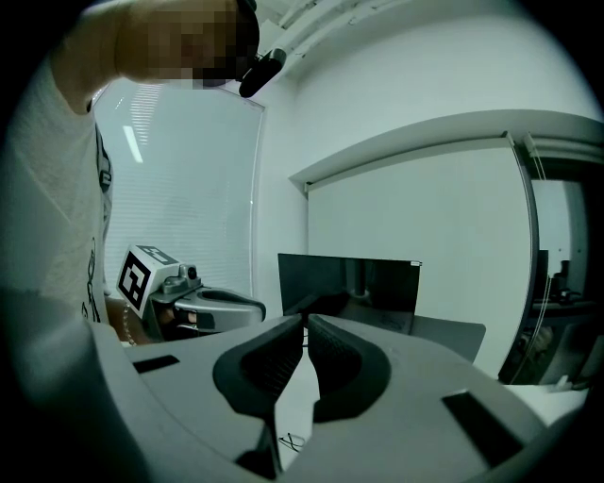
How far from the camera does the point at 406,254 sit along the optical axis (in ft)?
2.00

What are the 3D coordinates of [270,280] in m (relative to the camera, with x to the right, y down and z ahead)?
(-0.245, 0.271, 0.986)

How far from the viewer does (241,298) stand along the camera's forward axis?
141mm

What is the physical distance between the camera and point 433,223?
0.52 meters

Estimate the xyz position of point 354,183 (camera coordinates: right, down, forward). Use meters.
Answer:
(0.307, -0.367, 0.820)

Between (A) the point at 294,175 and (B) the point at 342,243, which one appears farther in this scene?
(A) the point at 294,175

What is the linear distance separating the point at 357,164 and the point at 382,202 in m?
0.32

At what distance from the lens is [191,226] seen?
693 millimetres

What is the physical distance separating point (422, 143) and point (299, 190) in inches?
36.12

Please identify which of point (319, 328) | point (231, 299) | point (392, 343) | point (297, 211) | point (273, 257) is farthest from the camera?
point (297, 211)

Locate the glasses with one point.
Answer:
[282, 441]

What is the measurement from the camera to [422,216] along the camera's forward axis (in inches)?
21.91

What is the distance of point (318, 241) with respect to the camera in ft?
3.37

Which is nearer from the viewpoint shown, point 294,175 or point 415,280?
point 415,280

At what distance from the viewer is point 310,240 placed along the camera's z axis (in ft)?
3.55

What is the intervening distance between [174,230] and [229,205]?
1.206ft

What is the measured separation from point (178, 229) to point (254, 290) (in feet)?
1.97

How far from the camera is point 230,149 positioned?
0.82m
